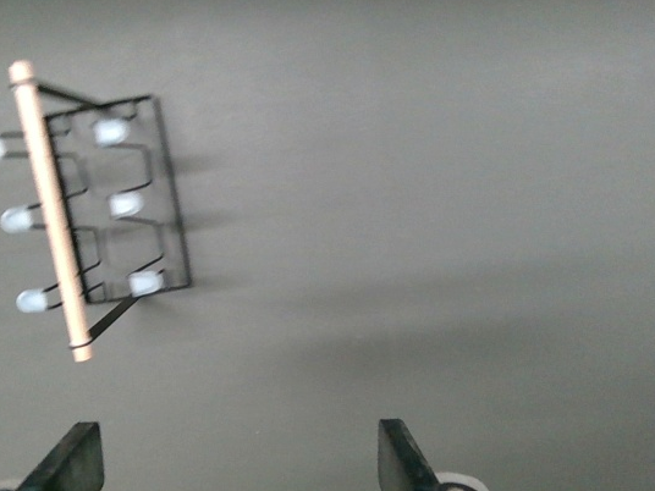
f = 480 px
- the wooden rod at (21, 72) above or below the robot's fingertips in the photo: above
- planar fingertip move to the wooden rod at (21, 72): 7.4 inches left; 8.0 inches up
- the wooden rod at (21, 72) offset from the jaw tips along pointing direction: 8.9 inches
